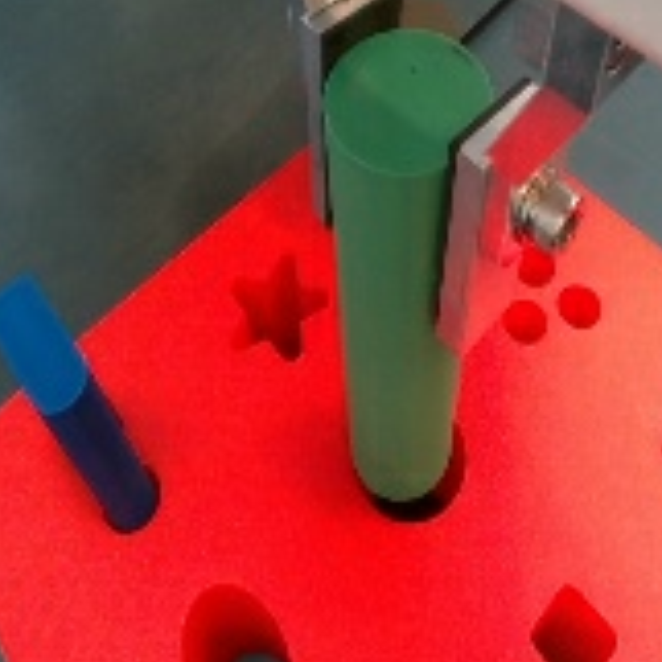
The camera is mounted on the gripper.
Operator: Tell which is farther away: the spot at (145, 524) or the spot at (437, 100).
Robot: The spot at (145, 524).
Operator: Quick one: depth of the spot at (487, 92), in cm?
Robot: 12.5 centimeters.
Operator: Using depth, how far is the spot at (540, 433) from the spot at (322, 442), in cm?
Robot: 7.0 centimeters.
